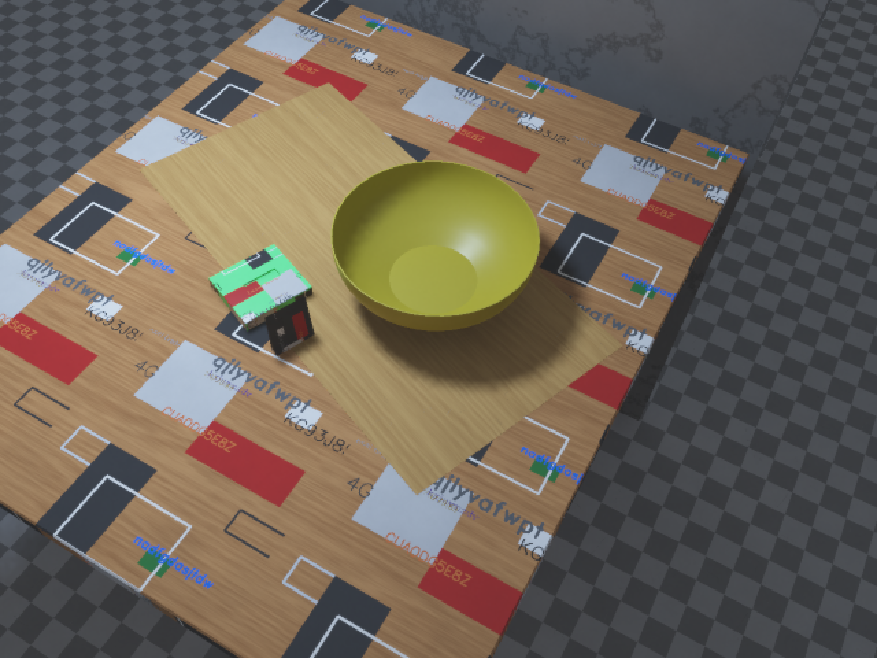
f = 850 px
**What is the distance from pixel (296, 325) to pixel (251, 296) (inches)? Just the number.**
3

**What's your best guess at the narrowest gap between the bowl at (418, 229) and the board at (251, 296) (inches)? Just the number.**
2

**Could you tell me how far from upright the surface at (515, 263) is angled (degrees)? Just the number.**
44

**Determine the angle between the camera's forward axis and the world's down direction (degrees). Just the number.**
36

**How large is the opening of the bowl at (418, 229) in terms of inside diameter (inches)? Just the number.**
10

